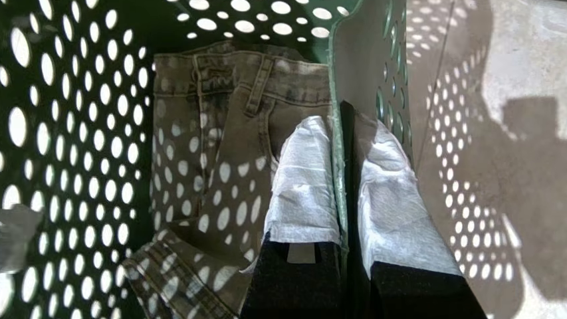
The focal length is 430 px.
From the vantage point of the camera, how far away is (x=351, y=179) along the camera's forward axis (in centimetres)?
9.9

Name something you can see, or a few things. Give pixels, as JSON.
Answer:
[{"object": "clothes", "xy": [220, 123]}]

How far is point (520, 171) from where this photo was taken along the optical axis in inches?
21.08

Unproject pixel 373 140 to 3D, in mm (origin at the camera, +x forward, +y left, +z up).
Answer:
(104, -22, 5)

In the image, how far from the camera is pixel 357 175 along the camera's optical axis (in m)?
0.098

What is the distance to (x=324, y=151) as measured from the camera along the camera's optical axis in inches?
3.98

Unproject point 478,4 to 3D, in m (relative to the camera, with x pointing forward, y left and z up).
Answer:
(0.528, -0.247, 0.197)

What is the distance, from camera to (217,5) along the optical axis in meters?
0.276

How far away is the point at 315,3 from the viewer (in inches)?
10.56

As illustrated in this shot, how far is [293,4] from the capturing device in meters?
0.271

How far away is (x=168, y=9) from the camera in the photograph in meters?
0.269
